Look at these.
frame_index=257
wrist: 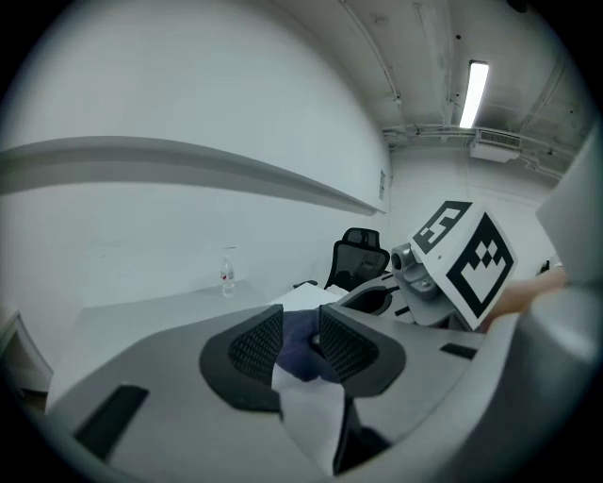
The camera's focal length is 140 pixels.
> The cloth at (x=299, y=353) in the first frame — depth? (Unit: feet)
Somewhere near 0.3 ft.
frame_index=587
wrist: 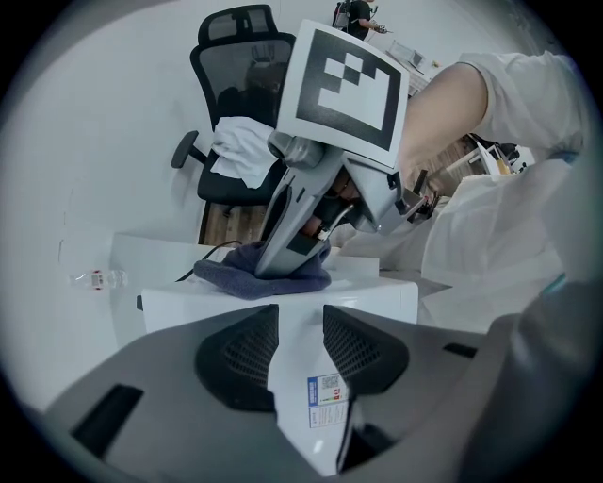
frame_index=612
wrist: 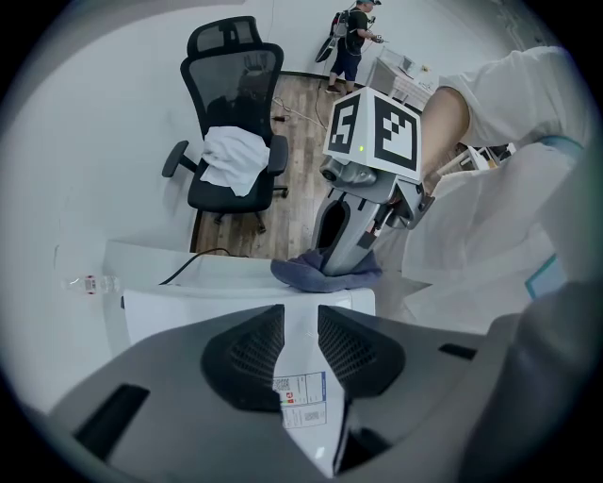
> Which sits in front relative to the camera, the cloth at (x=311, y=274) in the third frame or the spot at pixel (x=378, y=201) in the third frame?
The spot at pixel (x=378, y=201) in the third frame.
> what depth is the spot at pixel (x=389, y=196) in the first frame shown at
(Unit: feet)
9.3 ft.
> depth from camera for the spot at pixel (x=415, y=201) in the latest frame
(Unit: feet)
I'd say 0.4 ft.
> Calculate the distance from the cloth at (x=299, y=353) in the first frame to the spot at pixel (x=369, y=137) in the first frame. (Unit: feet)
About 8.1 ft, straight-line.
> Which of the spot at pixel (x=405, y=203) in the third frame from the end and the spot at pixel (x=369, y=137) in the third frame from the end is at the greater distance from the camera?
The spot at pixel (x=405, y=203) in the third frame from the end lies farther out.
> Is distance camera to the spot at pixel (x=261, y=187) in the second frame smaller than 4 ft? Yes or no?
Yes
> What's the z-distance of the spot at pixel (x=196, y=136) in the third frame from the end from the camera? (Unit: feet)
1.4 ft or so.
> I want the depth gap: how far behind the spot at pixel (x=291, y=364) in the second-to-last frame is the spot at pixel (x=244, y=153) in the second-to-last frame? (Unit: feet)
About 1.8 ft.
